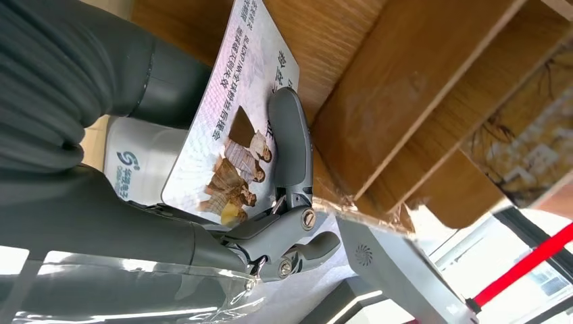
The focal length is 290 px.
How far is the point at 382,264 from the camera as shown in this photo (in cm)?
121.0

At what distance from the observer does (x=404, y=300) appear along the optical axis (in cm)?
112.2

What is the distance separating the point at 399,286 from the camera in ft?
3.760

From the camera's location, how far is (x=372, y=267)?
1.243 meters

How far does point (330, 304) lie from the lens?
125.50 inches

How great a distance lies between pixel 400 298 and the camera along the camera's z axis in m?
1.134

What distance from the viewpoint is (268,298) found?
256.1cm

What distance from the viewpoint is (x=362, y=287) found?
307.4 cm
